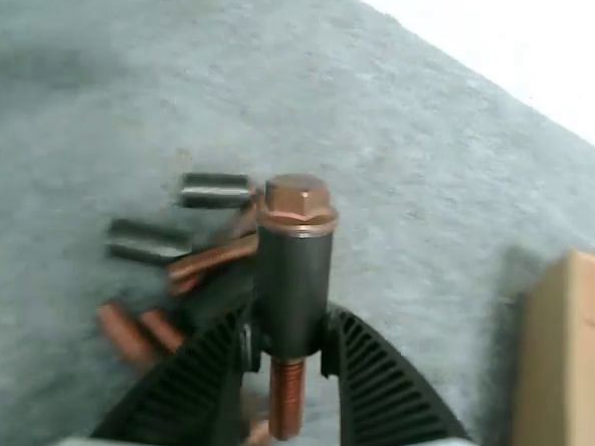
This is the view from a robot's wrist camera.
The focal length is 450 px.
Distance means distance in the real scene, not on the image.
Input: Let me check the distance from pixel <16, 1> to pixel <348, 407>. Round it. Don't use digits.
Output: Thirty-one centimetres.
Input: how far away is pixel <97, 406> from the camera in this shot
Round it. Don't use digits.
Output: Sixteen centimetres.
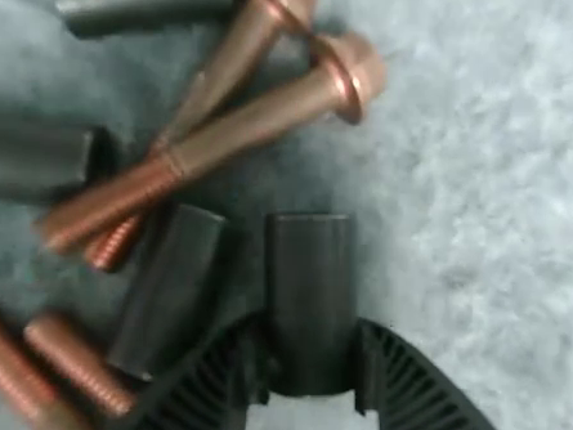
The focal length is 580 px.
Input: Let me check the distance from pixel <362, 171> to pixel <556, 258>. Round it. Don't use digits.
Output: Five centimetres.
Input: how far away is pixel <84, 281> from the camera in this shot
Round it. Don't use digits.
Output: Thirteen centimetres.
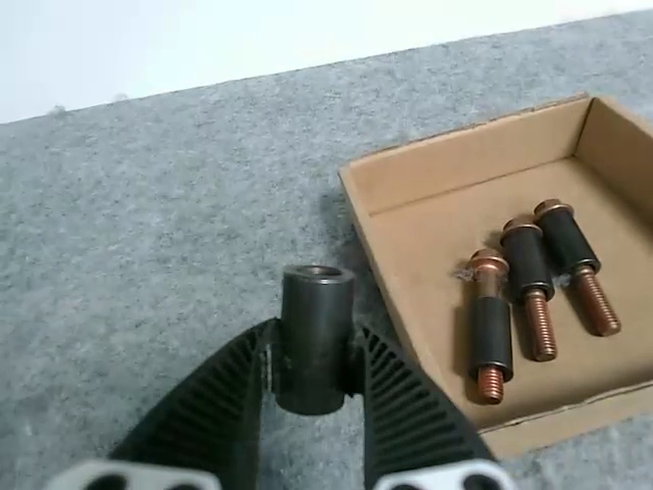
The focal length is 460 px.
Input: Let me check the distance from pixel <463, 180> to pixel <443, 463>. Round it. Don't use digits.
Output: Twenty-one centimetres.
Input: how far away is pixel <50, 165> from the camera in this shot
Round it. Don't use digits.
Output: Thirty-seven centimetres.
